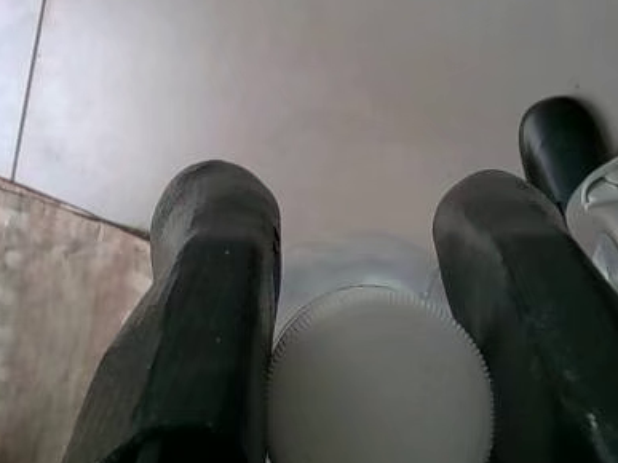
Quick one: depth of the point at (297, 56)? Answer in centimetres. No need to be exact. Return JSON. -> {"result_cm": 62}
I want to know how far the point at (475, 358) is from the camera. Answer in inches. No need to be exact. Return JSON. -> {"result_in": 3}
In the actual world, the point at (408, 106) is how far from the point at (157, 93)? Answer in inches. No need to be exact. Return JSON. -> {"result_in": 10}
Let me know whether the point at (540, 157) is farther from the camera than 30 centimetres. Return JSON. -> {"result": true}
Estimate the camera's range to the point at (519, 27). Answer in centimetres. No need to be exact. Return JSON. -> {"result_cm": 57}
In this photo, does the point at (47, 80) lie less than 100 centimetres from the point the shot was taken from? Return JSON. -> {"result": true}
